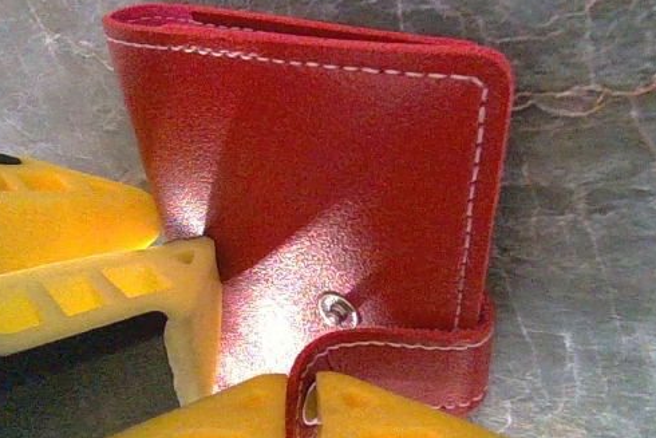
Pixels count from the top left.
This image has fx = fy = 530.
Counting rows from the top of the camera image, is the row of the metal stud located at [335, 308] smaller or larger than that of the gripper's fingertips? Smaller.
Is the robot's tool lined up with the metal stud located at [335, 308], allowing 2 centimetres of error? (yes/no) Yes
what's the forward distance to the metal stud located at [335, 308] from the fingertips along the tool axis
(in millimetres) 17 millimetres forward.
